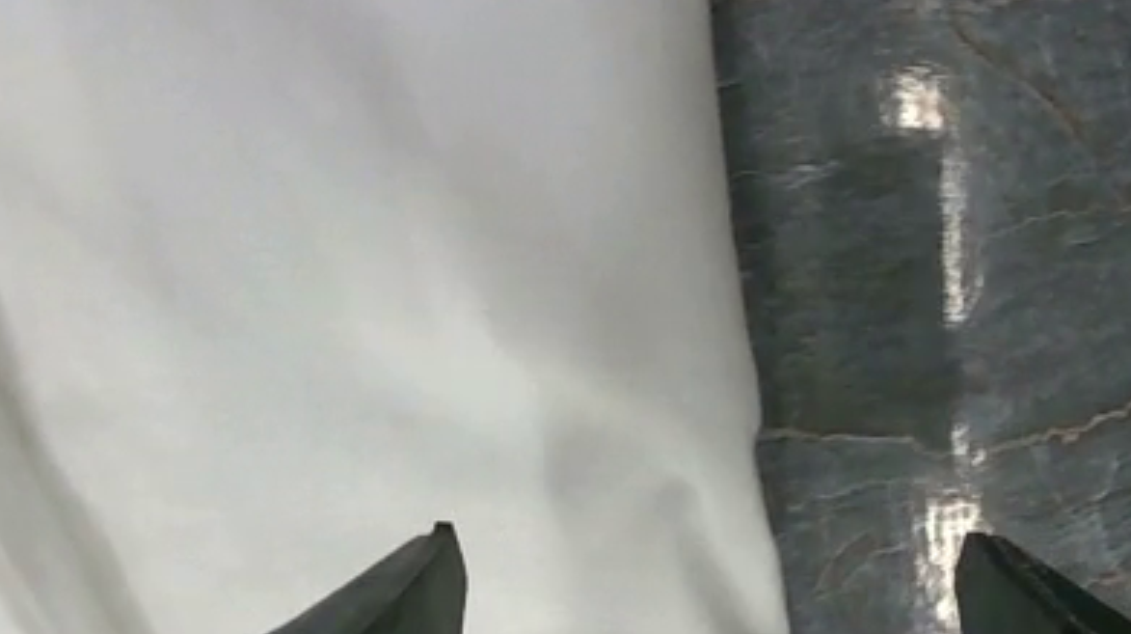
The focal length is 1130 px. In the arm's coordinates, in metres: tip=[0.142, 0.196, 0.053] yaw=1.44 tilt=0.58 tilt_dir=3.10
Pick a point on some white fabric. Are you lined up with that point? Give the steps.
White fabric: pixel (270, 215)
Going straight down, the gripper lands at: (723, 469)
Gap right in the image ~ -0.071 m
Gap up in the image ~ 0.041 m
Image right, in the arm's axes = (cos(yaw), sin(yaw)) = (cos(1.44), sin(1.44)) = (0.130, 0.991)
Image up, in the arm's axes = (-sin(yaw), cos(yaw)) = (-0.991, 0.130)
Move = gap right * image right + gap up * image up = -0.071 * (0.130, 0.991) + 0.041 * (-0.991, 0.130) = (-0.050, -0.065) m
Target = tip + move = (0.142, 0.196) + (-0.050, -0.065) = (0.092, 0.131) m
Length of the move = sqrt((-0.050)**2 + (-0.065)**2) = 0.082 m
Lined up (within 0.02 m)? 0.082 >= 0.02, so no
